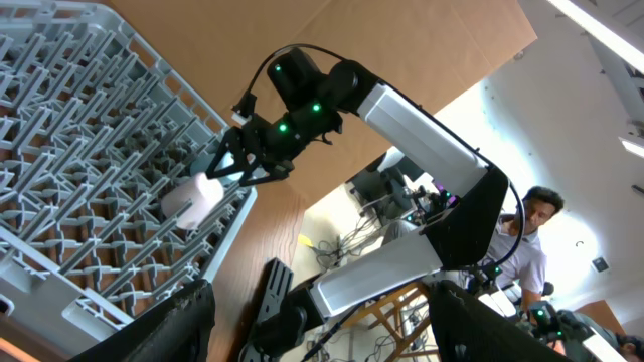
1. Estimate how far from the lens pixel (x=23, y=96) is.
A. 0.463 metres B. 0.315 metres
A
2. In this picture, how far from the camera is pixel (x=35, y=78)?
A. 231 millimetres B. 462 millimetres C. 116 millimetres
B
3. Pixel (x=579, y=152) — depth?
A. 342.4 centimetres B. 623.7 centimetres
A
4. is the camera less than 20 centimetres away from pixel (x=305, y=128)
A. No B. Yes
A
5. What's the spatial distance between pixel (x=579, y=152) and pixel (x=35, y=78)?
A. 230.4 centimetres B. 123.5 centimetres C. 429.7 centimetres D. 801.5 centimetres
C
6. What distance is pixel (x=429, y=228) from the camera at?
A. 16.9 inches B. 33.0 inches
A
